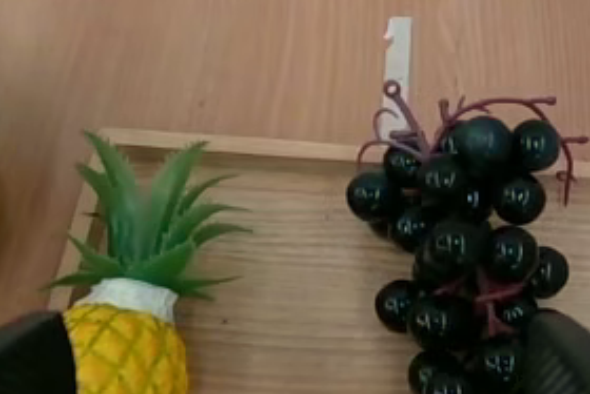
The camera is 336 mm above the table.
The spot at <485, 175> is 63 mm above the table.
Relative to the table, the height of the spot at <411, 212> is 42 mm.
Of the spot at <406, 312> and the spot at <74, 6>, the spot at <406, 312> is higher.
